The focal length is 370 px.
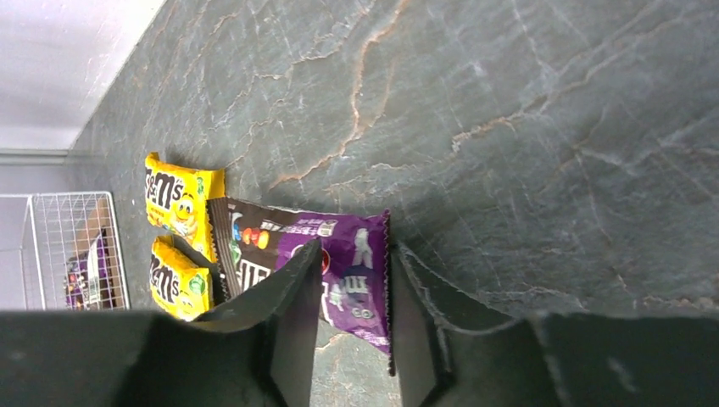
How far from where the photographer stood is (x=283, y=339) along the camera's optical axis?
0.061m

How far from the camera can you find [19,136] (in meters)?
0.663

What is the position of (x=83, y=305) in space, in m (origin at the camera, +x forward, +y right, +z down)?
(0.503, -0.380, 0.140)

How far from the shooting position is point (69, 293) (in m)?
0.528

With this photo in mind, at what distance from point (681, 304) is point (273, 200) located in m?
0.182

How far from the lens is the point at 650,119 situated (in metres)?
0.093

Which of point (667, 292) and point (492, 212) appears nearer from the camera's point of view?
point (667, 292)

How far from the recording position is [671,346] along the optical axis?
3.1cm

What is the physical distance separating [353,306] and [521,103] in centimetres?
9.2

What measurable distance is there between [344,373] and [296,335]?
12.5cm

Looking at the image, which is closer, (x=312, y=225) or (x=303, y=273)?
(x=303, y=273)

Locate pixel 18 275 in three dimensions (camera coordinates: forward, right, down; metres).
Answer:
(0.730, -0.682, 0.141)

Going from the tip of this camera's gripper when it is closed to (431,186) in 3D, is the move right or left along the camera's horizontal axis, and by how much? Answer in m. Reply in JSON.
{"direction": "right", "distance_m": 0.030}

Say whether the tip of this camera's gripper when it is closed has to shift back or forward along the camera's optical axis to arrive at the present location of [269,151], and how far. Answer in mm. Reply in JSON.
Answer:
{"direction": "forward", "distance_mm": 65}

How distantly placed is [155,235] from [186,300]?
14.0cm

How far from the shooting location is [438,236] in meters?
0.139

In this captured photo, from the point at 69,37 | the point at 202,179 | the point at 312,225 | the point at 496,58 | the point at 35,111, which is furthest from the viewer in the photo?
the point at 35,111

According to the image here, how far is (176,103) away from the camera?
307mm

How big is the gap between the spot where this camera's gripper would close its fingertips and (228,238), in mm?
86

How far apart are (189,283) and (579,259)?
0.241 metres

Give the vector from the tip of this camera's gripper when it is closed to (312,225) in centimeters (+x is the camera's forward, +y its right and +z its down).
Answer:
(0.7, -1.8, -0.8)

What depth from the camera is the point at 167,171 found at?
11.05 inches

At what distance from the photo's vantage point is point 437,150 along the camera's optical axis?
0.137 metres

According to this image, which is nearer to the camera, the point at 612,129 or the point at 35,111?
the point at 612,129

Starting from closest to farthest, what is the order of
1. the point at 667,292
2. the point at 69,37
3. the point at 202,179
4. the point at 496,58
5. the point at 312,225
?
1. the point at 667,292
2. the point at 496,58
3. the point at 312,225
4. the point at 202,179
5. the point at 69,37

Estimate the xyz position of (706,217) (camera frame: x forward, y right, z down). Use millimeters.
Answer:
(87, 84, 3)
